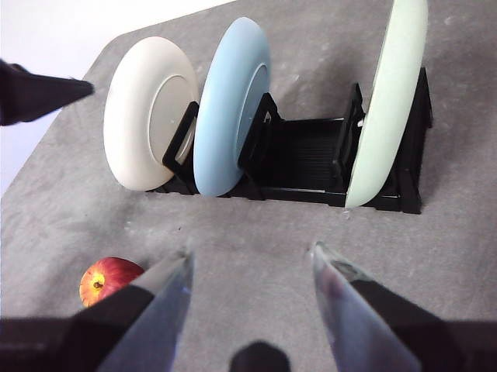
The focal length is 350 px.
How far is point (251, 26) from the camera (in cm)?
33.8
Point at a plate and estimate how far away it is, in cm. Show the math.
Pixel: (154, 85)
Opposite edges: (123, 185), (170, 41)
Size in the image = √((170 − 123)² + (185 − 41)²) = 151 px
Actual size ≈ 18.7 cm
Depth = focal length × actual size / size in the image = 350 × 18.7 / 151 = 43.3 cm
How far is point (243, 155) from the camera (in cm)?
38.8
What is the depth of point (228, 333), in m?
0.37
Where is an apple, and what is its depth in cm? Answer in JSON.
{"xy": [111, 273], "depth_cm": 41.0}
